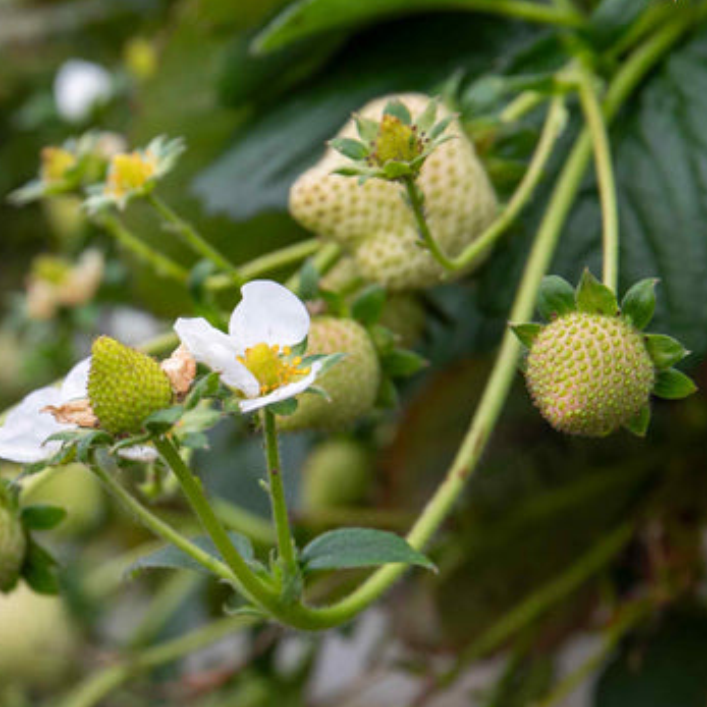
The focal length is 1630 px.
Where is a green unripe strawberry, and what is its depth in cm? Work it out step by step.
Position in the image: (390, 212)
Edges: (294, 216), (496, 198)
Apparent size = √((496 - 294)² + (216 - 198)²) = 203 px
Real size ≈ 3.8 cm
Distance = focal length × real size / apparent size = 1630 × 3.8 / 203 = 30.5 cm
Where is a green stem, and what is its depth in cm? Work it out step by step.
Position in the image: (602, 178)
Edges: (585, 70), (618, 292)
Apparent size = √((618 - 585)² + (292 - 70)²) = 224 px
Real size ≈ 4.2 cm
Distance = focal length × real size / apparent size = 1630 × 4.2 / 224 = 30.6 cm
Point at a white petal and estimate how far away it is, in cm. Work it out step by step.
Position in the image: (216, 353)
Edges: (178, 318), (257, 392)
Apparent size = √((257 - 178)² + (392 - 318)²) = 108 px
Real size ≈ 1.7 cm
Distance = focal length × real size / apparent size = 1630 × 1.7 / 108 = 25.7 cm
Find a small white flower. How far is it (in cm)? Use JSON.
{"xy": [45, 422], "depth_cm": 26.5}
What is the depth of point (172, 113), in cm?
40.1
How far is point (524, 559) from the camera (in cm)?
42.6
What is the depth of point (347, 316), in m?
0.301
